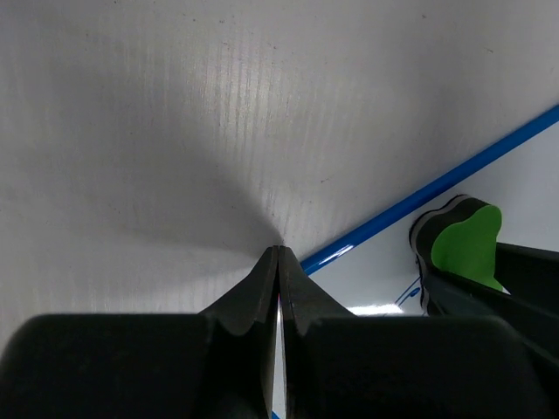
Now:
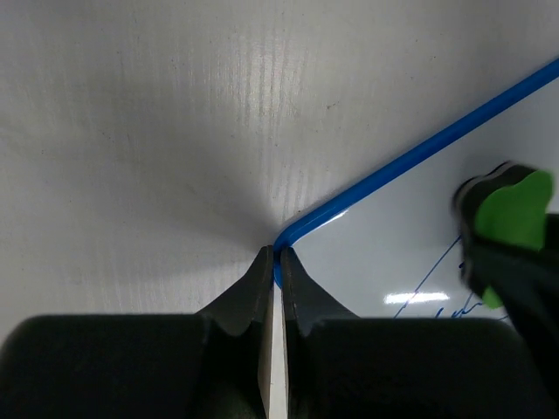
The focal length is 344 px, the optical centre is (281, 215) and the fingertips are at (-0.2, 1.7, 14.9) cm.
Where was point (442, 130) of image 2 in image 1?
[415, 196]
